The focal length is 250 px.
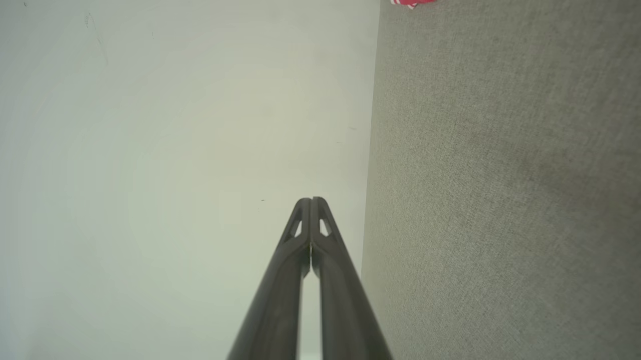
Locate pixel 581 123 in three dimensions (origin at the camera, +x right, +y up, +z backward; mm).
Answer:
(116, 34, -104)

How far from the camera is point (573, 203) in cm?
10.9

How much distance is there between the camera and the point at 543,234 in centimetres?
12.3

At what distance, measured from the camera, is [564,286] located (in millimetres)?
114

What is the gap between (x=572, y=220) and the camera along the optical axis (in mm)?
110

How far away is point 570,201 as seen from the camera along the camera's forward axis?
0.362ft

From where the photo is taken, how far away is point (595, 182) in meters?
0.100

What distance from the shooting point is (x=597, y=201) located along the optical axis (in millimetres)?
100

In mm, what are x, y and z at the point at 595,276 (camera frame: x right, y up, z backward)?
(119, -34, -101)

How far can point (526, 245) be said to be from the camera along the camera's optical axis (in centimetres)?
13.2

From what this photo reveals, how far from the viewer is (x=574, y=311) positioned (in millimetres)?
109

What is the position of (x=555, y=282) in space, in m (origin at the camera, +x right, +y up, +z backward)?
(0.116, -0.042, -0.118)
